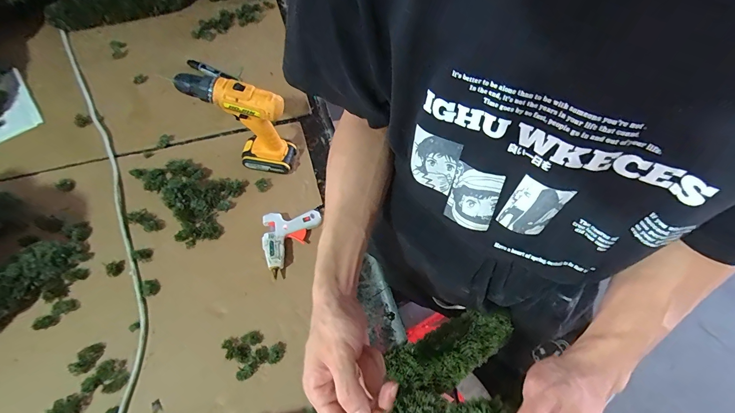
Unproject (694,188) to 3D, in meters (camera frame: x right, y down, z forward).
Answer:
(0.225, -0.012, 0.234)

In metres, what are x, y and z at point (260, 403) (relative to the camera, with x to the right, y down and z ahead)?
(-0.178, 0.329, 0.567)

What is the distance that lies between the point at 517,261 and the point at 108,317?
2.367ft

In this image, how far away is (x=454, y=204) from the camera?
1.155ft

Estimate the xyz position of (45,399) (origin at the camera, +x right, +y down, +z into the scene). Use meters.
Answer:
(-0.532, 0.319, 0.561)

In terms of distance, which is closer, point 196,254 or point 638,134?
point 638,134

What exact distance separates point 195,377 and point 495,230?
0.55 meters

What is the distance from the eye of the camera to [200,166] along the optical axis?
0.77 metres

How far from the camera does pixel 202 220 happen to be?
699 millimetres

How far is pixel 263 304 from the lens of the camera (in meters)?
0.64

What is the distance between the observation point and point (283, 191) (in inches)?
29.65

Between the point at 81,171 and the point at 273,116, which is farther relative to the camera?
the point at 81,171

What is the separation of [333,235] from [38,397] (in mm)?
606

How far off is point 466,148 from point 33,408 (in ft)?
2.56

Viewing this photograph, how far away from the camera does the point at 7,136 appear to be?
0.88 meters

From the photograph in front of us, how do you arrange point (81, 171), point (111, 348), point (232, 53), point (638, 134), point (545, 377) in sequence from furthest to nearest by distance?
point (232, 53), point (81, 171), point (111, 348), point (545, 377), point (638, 134)

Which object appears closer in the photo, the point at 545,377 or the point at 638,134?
the point at 638,134

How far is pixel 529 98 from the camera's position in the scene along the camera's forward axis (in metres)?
0.25

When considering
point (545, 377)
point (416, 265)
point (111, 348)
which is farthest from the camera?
point (111, 348)

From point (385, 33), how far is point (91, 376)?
70.9 centimetres

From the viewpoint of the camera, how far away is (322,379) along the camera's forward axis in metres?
0.32

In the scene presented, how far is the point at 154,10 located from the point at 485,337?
1205 millimetres

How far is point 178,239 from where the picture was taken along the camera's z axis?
2.267ft
